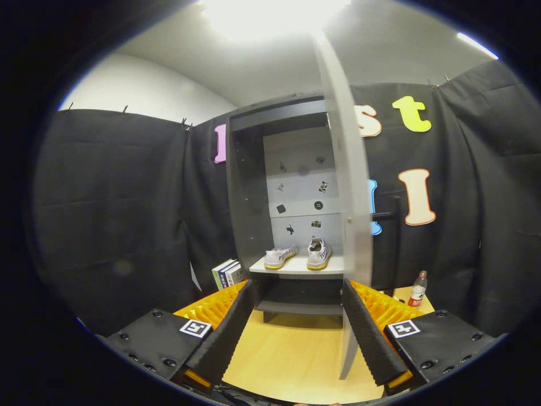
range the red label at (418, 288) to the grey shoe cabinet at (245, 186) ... 0.775 m
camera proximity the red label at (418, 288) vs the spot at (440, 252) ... the red label at (418, 288)
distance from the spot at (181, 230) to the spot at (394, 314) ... 1.251 m
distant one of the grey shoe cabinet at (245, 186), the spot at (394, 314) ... the grey shoe cabinet at (245, 186)
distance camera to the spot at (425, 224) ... 0.591 m
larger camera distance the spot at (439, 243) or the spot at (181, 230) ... the spot at (181, 230)
